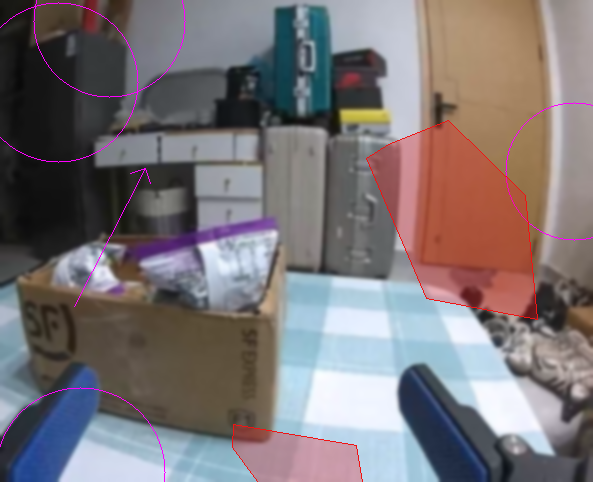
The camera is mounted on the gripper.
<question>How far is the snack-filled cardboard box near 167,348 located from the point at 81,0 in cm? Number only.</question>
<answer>358</answer>
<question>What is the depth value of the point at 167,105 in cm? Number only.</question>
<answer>242</answer>
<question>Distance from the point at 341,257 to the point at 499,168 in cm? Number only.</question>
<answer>160</answer>
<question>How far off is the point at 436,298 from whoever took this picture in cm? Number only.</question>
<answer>53</answer>
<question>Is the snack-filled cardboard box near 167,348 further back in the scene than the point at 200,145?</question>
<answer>Nope.</answer>
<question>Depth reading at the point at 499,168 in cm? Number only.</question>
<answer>250</answer>
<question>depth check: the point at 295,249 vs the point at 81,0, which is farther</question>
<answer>point at 81,0</answer>
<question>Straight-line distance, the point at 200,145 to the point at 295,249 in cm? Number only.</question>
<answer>78</answer>
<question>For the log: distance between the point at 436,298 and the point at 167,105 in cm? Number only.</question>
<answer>245</answer>
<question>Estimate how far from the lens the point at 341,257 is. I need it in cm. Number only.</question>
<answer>197</answer>
